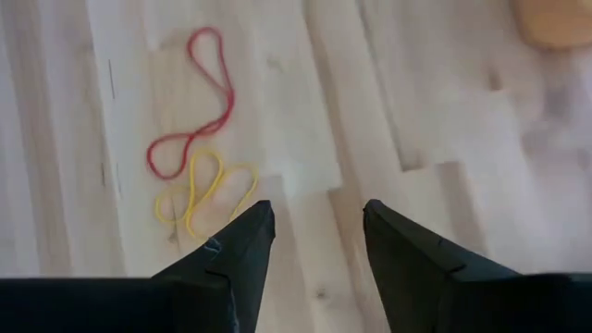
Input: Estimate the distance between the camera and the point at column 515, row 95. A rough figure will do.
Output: 221 millimeters
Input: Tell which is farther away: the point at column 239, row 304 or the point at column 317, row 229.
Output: the point at column 317, row 229
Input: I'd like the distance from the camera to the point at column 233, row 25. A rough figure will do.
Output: 244 millimeters
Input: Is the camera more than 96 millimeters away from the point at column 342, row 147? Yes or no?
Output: yes
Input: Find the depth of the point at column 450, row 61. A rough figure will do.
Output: 227 millimeters
